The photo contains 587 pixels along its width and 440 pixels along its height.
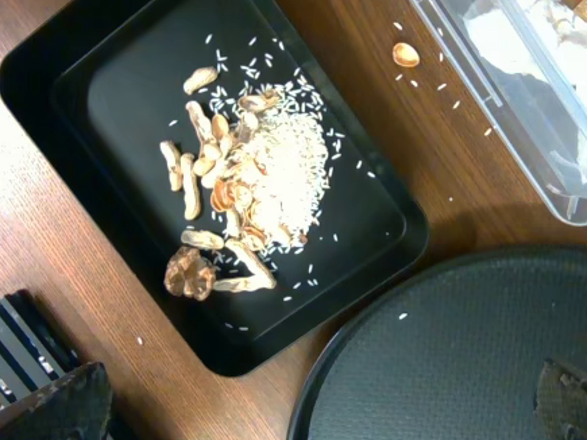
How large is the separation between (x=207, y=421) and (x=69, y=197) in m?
0.209

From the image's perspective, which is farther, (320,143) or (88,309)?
(88,309)

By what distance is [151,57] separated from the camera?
336mm

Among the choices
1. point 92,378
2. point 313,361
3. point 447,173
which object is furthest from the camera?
point 313,361

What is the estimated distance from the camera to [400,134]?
322 mm

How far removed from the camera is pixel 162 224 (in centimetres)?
34.7

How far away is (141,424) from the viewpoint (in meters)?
0.366

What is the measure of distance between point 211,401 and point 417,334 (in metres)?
0.175

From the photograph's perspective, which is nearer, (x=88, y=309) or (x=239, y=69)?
(x=239, y=69)

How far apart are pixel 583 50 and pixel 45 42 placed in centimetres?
36.2

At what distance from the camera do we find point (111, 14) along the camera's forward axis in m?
0.322

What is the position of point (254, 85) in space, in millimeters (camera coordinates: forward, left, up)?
(328, 28, 99)

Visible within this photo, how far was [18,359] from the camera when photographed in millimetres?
355

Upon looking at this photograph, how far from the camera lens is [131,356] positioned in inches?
14.23

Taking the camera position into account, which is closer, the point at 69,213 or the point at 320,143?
the point at 320,143

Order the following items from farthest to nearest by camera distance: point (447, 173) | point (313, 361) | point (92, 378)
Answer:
point (313, 361)
point (447, 173)
point (92, 378)

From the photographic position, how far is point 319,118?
1.063 feet

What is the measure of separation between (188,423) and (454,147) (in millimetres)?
304

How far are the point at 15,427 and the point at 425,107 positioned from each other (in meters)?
0.307

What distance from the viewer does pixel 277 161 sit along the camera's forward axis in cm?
32.9

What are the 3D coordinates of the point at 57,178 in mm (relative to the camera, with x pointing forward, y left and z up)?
(354, 182, 32)

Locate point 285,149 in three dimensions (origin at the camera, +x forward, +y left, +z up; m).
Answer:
(0.328, 0.005, 0.052)

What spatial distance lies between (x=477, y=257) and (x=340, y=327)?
11.7cm
